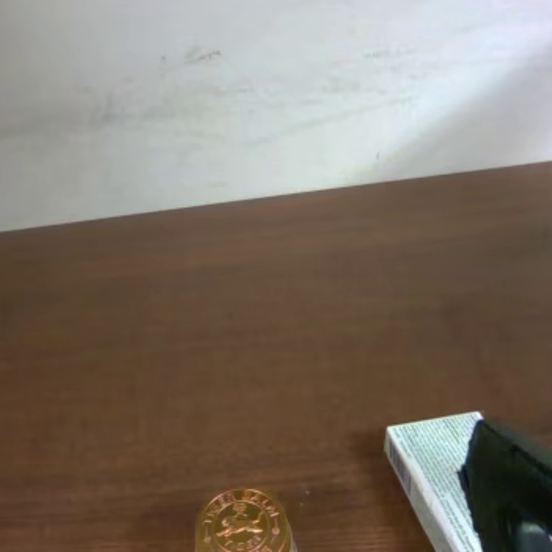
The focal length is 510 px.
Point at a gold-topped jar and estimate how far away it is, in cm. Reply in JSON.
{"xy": [244, 526], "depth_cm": 20.4}
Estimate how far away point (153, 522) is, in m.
0.269
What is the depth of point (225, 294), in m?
0.448
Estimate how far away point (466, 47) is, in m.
0.527
